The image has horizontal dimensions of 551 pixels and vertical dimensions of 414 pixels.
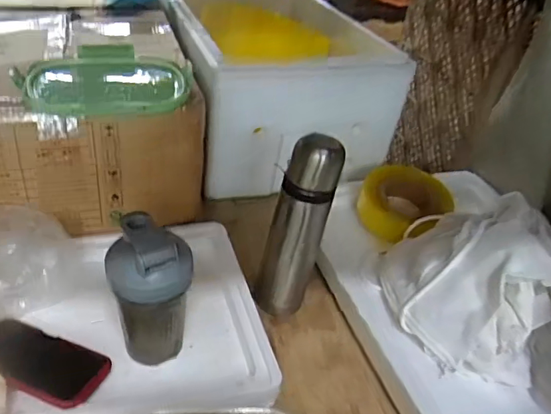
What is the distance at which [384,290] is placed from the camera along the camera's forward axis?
2.308ft

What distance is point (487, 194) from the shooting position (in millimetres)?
913

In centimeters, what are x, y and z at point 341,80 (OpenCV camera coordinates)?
(10.7, -21.8, 87.4)

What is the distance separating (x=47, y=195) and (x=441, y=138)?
0.91m

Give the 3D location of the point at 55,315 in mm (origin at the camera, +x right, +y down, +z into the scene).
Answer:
(-270, 133, 553)

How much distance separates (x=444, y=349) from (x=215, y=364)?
0.898 feet

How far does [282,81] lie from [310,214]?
30.8cm

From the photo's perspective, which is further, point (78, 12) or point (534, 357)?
point (78, 12)

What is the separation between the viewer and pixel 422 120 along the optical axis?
4.201 ft

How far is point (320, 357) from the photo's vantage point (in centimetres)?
62.6

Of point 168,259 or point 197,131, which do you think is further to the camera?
point 197,131

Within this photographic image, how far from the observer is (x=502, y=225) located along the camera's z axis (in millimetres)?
658

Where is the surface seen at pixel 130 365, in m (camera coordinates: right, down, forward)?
(-0.169, 0.184, 0.533)

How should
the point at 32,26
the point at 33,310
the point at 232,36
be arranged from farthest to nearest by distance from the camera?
the point at 232,36 → the point at 32,26 → the point at 33,310

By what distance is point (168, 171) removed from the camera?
67.1cm

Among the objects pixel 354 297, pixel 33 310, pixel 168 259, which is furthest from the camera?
pixel 354 297

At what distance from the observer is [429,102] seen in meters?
1.26

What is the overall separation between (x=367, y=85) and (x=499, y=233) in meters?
0.38

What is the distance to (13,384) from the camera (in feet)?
1.56

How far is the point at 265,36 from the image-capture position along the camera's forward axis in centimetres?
104.3

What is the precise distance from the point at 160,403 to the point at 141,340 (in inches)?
2.82

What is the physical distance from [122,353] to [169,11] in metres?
0.74

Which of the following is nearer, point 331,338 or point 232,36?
point 331,338
